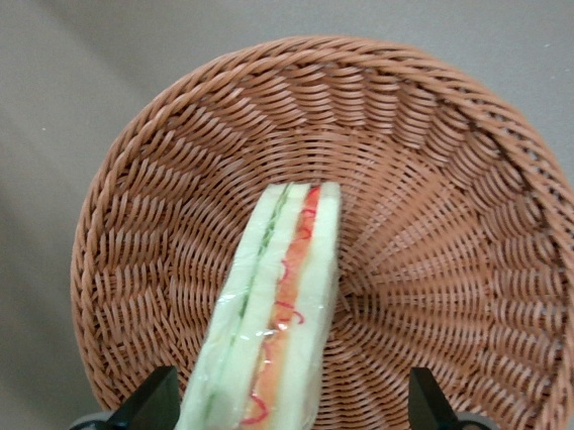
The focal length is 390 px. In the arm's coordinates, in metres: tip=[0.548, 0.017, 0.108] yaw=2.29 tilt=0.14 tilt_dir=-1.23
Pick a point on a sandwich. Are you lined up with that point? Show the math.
Sandwich: pixel (268, 333)
Going straight down, the gripper lands at: (298, 368)
Error right in the image ≈ -0.016 m
Error up in the image ≈ 0.012 m
Image right, in the arm's axes = (cos(yaw), sin(yaw)) = (cos(2.29), sin(2.29)) = (-0.659, 0.752)
Image up, in the arm's axes = (-sin(yaw), cos(yaw)) = (-0.752, -0.659)
Move = error right × image right + error up × image up = -0.016 × (-0.659, 0.752) + 0.012 × (-0.752, -0.659) = (0.002, -0.020) m
New position = tip + move = (0.548, 0.017) + (0.002, -0.020) = (0.550, -0.003) m
Length of the move = √(0.002² + (-0.020)²) = 0.02010 m
Lined up (within 0.02 m)? 0.02010 ≥ 0.02, so no
